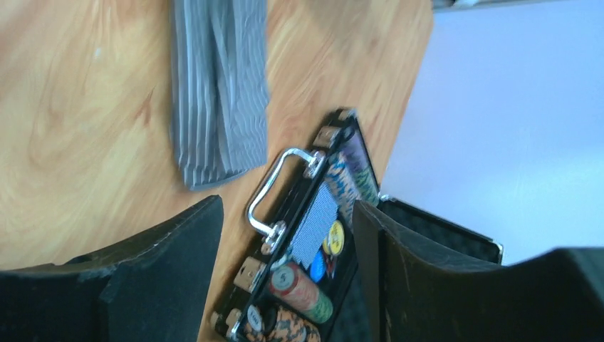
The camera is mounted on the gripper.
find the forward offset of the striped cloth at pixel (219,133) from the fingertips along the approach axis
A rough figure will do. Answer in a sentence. The forward offset of the striped cloth at pixel (219,133) from the gripper's fingertips along the approach axis is 9 centimeters.
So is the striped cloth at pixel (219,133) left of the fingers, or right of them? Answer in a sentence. From the hand's current position, the striped cloth at pixel (219,133) is to the left.
